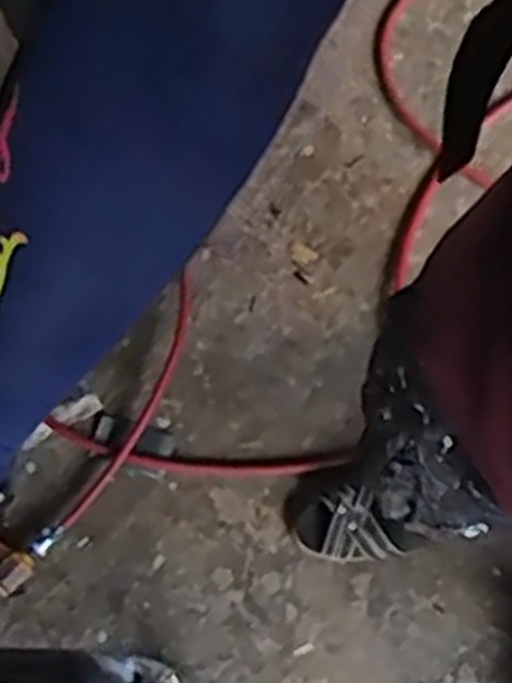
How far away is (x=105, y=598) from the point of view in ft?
4.134

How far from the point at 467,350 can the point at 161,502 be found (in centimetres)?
81.5

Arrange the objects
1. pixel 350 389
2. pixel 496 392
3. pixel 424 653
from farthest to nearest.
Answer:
1. pixel 350 389
2. pixel 424 653
3. pixel 496 392

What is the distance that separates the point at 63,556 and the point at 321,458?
35.1cm

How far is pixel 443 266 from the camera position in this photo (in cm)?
60.2

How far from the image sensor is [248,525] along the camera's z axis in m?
1.284

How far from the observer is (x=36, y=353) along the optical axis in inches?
16.43

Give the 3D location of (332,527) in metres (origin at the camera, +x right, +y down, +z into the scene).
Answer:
(0.093, 0.226, 1.233)

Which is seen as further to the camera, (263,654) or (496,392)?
(263,654)

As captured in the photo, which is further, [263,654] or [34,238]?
[263,654]

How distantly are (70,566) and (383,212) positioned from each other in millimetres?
627

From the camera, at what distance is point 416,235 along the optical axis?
137.0 cm

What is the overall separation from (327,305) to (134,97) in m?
1.037

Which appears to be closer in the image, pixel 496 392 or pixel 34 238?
pixel 34 238

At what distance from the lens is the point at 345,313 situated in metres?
1.376

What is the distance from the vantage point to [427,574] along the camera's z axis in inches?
49.25

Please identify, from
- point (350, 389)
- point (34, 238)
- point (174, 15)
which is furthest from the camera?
point (350, 389)

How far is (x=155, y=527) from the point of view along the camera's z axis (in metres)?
1.292

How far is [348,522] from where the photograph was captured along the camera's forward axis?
4.037ft

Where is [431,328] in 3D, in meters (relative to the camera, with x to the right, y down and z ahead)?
(0.101, -0.007, 0.596)

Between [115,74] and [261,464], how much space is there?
1.001 meters

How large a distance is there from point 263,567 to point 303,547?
59mm

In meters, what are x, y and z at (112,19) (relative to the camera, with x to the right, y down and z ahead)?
(-0.045, -0.101, 0.333)
